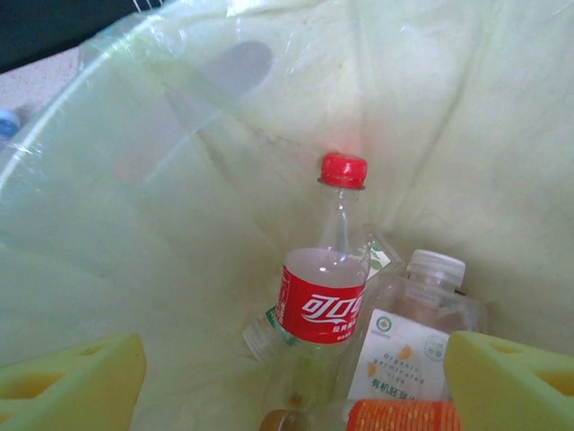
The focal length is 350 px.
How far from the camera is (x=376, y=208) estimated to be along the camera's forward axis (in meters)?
0.294

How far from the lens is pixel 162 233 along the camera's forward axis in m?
0.175

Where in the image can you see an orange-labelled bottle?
(404,418)

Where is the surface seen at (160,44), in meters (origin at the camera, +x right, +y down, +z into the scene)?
(-0.046, -0.063, 0.126)

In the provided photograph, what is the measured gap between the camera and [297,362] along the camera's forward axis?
0.254m

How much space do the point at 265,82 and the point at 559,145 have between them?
14.8cm

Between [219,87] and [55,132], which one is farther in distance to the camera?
[219,87]

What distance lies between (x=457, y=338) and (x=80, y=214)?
127 mm

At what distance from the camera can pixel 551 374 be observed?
7.0cm

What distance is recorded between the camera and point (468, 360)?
8.2 cm

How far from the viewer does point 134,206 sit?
153 mm

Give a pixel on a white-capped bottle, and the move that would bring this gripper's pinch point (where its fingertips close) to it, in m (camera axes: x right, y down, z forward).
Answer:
[421,337], offset (0.094, 0.049, 0.156)

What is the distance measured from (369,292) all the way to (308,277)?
0.081 m

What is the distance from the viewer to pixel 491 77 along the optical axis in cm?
16.4

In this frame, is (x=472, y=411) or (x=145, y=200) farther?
(x=145, y=200)

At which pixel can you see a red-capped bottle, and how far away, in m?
(325, 301), 0.230 m

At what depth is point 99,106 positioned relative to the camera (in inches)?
4.70

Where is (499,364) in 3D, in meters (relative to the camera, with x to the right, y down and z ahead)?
(0.043, 0.030, 0.071)

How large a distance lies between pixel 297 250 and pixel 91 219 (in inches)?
5.78

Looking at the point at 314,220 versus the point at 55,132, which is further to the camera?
the point at 314,220
